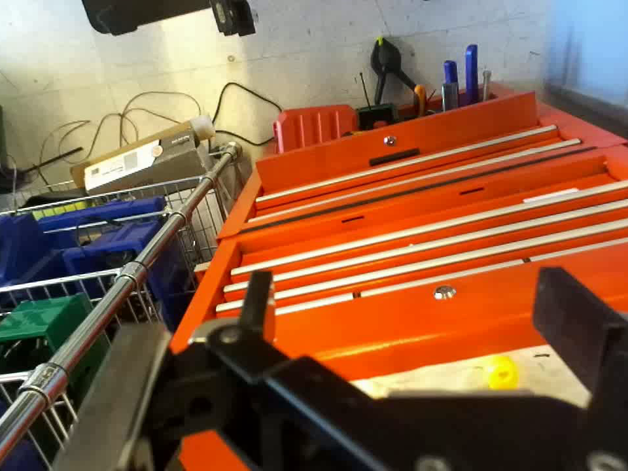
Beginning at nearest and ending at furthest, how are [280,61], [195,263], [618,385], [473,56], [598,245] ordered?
[618,385] < [598,245] < [195,263] < [473,56] < [280,61]

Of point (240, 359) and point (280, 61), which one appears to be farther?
point (280, 61)

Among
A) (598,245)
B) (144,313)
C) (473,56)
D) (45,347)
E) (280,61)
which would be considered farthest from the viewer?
(280,61)

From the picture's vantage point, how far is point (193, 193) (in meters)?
0.971

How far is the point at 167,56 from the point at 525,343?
1224mm

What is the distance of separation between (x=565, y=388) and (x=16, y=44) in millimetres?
1525

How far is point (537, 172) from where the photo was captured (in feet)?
2.288

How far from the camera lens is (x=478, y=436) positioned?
85 mm

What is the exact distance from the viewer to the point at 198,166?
1209mm

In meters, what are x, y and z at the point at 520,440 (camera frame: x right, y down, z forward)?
(0.036, 0.036, 0.084)

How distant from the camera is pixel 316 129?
3.762 feet

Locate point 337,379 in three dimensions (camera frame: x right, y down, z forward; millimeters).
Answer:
(4, 28, 92)

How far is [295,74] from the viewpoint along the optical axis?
1.330 meters

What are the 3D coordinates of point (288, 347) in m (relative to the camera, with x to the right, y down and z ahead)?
(-0.024, 0.110, 0.470)

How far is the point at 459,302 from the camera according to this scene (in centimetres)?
46.3

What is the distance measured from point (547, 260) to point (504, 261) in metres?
0.044

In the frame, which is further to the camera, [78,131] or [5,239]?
[78,131]

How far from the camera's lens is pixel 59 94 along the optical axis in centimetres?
137.4

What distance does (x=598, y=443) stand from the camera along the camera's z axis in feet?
0.236

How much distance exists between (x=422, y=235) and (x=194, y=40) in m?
0.972

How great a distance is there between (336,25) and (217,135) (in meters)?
0.452
